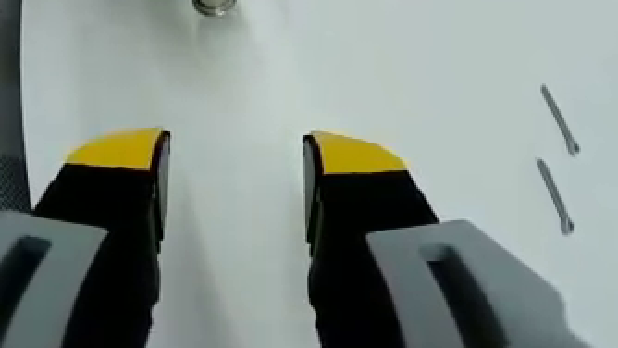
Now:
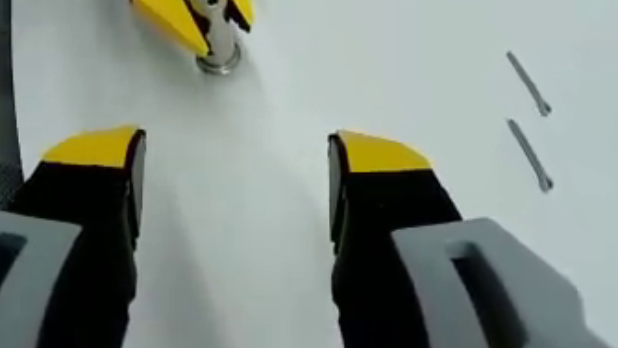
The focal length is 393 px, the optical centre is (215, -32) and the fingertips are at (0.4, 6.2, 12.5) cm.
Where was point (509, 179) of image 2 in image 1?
[530, 218]
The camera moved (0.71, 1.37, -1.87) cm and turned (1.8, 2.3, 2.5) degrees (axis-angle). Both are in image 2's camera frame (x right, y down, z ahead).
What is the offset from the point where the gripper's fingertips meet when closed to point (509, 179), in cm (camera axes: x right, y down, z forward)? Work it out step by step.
In image 1: (530, 218)
Lens distortion: too large to triangulate
Depth by eye ≈ 14.5 cm
Right of the camera ≈ 15.9 cm
Down from the camera ≈ 11.4 cm
From the fingertips = (right, down, depth) - fingertips = (15.9, 11.4, 14.5) - (0.4, 6.2, 12.5) = (15.5, 5.2, 2.0) cm
Would closing now pinch that exact spot? no
